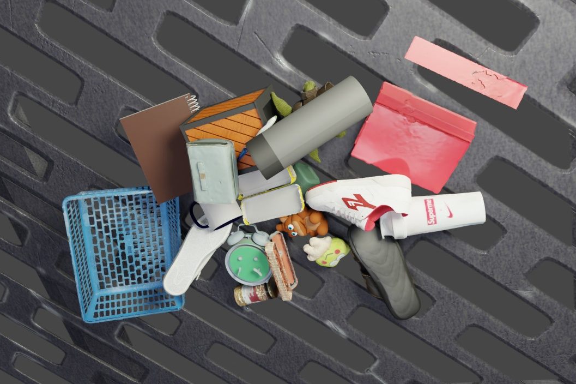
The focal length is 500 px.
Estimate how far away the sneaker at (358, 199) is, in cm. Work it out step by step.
Edges: (305, 201), (411, 189)
Physical size across the view ≈ 22.9 cm
Size in the image = √((411 − 305)² + (201 − 189)²) = 107 px
Distance = focal length × physical size / size in the image = 500 × 22.9 / 107 = 107.0 cm
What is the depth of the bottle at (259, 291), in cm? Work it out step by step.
Edges: (233, 297), (276, 286)
Physical size across the view ≈ 11.5 cm
Size in the image = √((276 − 233)² + (297 − 286)²) = 44 px
Distance = focal length × physical size / size in the image = 500 × 11.5 / 44 = 130.7 cm
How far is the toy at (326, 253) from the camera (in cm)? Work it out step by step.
Edges: (303, 250), (350, 250)
Physical size across the view ≈ 11.2 cm
Size in the image = 350 − 303 = 47 px
Distance = focal length × physical size / size in the image = 500 × 11.2 / 47 = 119.1 cm
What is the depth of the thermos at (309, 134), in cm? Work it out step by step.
Edges: (254, 163), (366, 91)
Physical size across the view ≈ 25.1 cm
Size in the image = √((366 − 254)² + (163 − 91)²) = 133 px
Distance = focal length × physical size / size in the image = 500 × 25.1 / 133 = 94.4 cm
